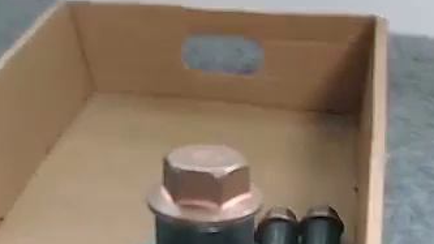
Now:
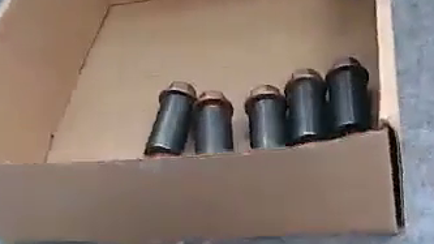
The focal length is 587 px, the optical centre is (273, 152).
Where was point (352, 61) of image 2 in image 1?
[330, 212]
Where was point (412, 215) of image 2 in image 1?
out of view
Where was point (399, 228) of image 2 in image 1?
out of view
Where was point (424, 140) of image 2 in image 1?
out of view
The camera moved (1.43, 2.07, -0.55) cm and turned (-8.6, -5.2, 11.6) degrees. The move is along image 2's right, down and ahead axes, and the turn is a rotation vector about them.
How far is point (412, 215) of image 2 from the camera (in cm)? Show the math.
Match in image 1: out of view, so can't triangulate
Depth by eye ≈ 24.2 cm
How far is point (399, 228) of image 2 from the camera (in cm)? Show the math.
Match in image 1: out of view, so can't triangulate
Depth by eye ≈ 24.0 cm
